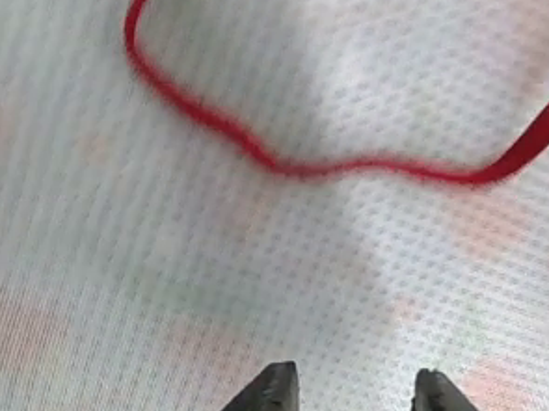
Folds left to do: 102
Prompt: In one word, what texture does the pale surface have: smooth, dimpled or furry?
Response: Dimpled

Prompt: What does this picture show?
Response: A thin red strap or cord curves across a pale, textured fabric-like surface, with the dark tips of a gripper at the edge of the view.

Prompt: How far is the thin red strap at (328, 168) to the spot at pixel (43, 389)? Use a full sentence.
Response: In the real scene, the thin red strap at (328, 168) and the spot at pixel (43, 389) are separated by 0.079 m, point to point.

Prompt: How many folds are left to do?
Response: 102 folds

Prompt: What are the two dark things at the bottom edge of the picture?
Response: They are the tips of the gripper's fingers.

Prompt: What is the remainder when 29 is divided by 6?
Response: The remainder is 5.

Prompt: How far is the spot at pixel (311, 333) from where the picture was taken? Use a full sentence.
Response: In camera coordinates, the spot at pixel (311, 333) has a depth of 0.165 m.

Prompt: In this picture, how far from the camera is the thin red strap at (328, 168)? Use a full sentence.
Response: The z-distance from the camera to the thin red strap at (328, 168) is 0.154 m.

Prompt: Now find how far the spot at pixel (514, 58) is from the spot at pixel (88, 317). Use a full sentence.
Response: The distance of the spot at pixel (88, 317) from the spot at pixel (514, 58) is about 0.105 m.

